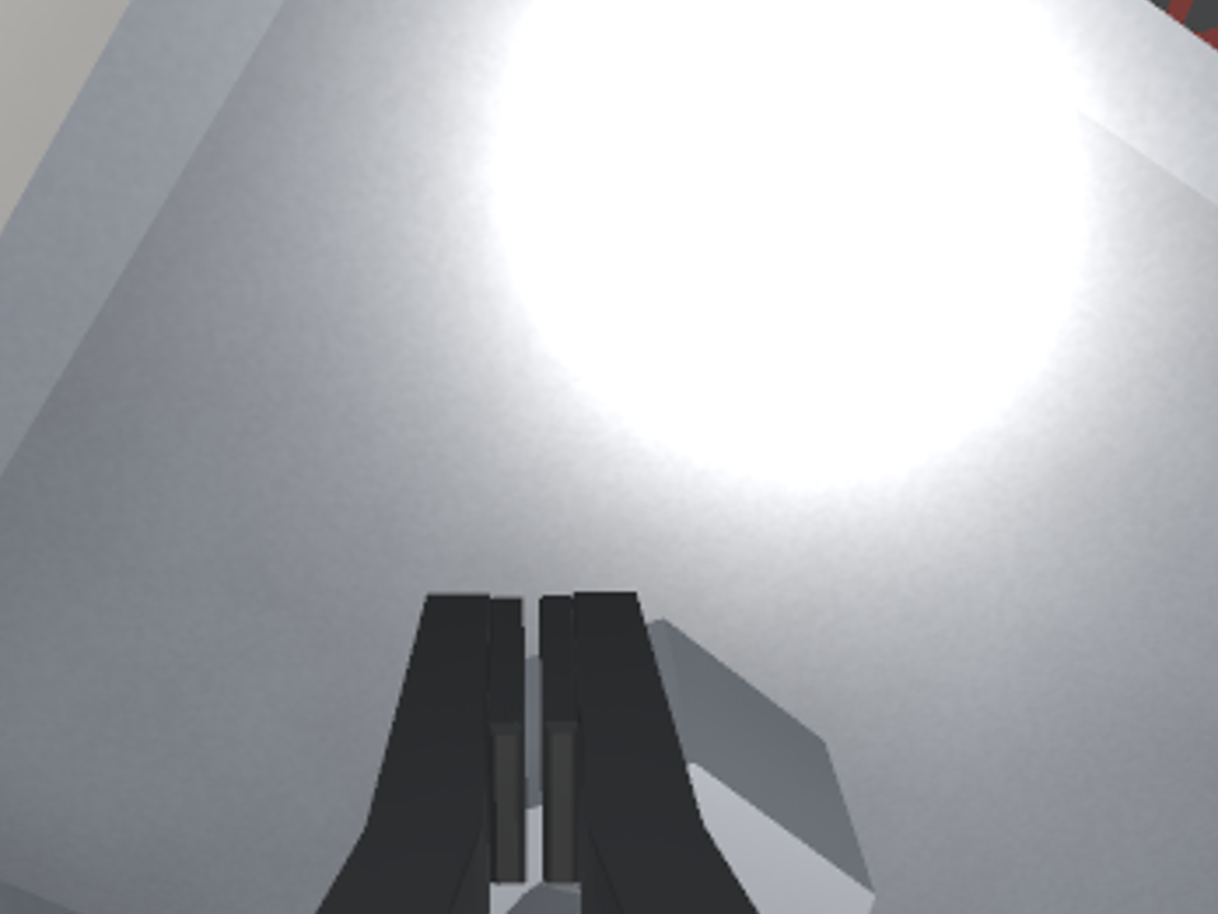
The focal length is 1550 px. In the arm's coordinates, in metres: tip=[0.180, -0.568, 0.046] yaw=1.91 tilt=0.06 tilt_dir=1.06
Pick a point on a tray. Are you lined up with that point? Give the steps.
Tray: pixel (712, 390)
Where the gripper would land: (524, 562)
Gap right in the image ≈ 0.014 m
Gap up in the image ≈ 0.014 m
Image right, in the arm's axes = (cos(yaw), sin(yaw)) = (cos(1.91), sin(1.91)) = (-0.333, 0.943)
Image up, in the arm's axes = (-sin(yaw), cos(yaw)) = (-0.943, -0.333)
Move = gap right × image right + gap up × image up = 0.014 × (-0.333, 0.943) + 0.014 × (-0.943, -0.333) = (-0.018, 0.009) m
Goal = tip + move = (0.180, -0.568) + (-0.018, 0.009) = (0.162, -0.559) m
Distance to move = √((-0.018)² + 0.009²) = 0.02012 m
Lined up (within 0.02 m)? 0.02012 ≥ 0.02, so no
